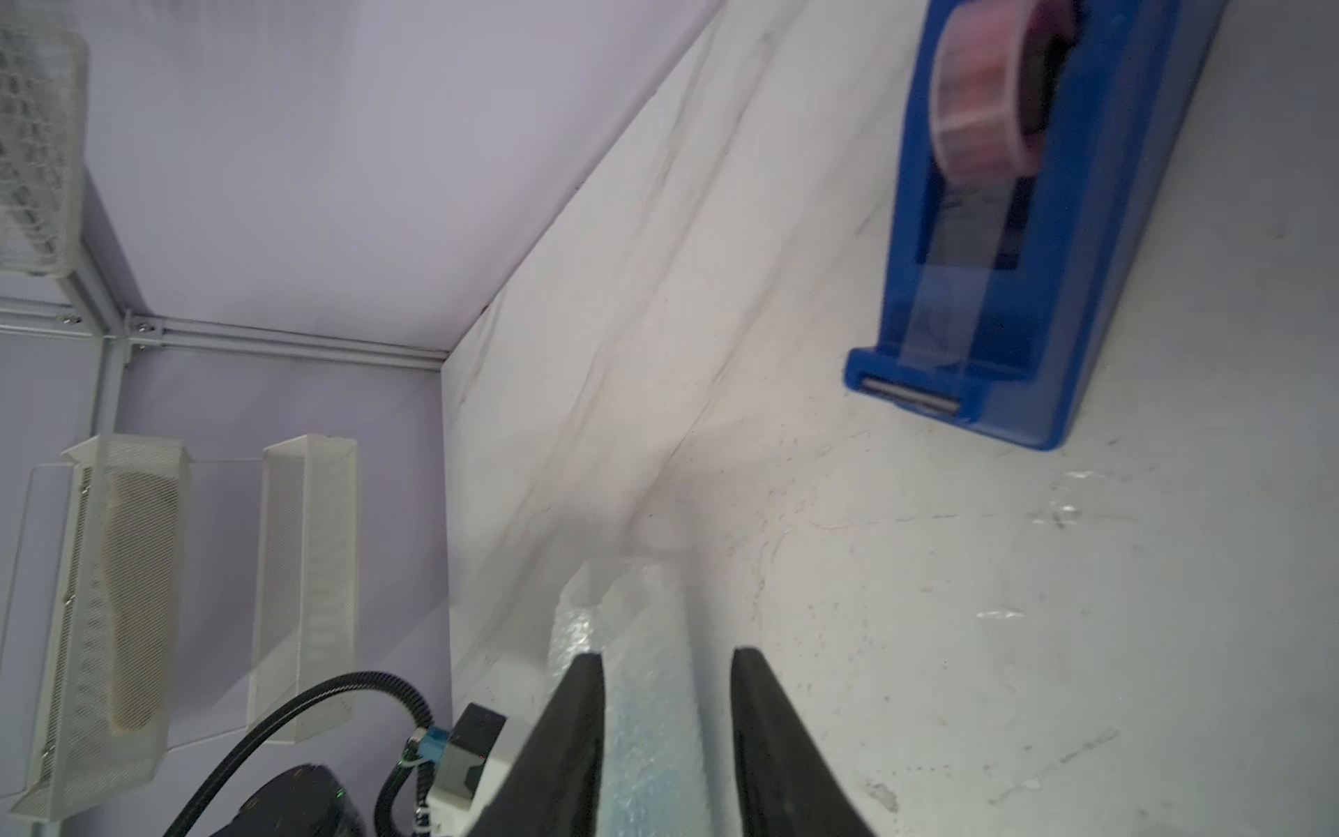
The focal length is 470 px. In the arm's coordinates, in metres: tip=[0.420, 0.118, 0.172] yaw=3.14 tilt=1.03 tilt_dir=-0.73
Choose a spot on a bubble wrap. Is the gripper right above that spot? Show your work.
Bubble wrap: at (634, 629)
Spot straight below the gripper: (961, 582)
Error right in the picture ≈ -0.142 m
Error up in the picture ≈ -0.038 m
Picture right, in the arm's axes = (cos(yaw), sin(yaw)) = (cos(3.14), sin(3.14)) = (-1.000, 0.002)
Picture up, in the arm's axes = (-sin(yaw), cos(yaw)) = (-0.002, -1.000)
Move = error right · picture right + error up · picture up = -0.142 · (-1.000, 0.002) + (-0.038) · (-0.002, -1.000) = (0.142, 0.038) m
Target = tip + move = (0.420, 0.118) + (0.142, 0.038) = (0.562, 0.156) m
Distance to move = √(0.142² + 0.038²) = 0.147 m
Lined up (within 0.02 m)? 0.147 ≥ 0.02, so no
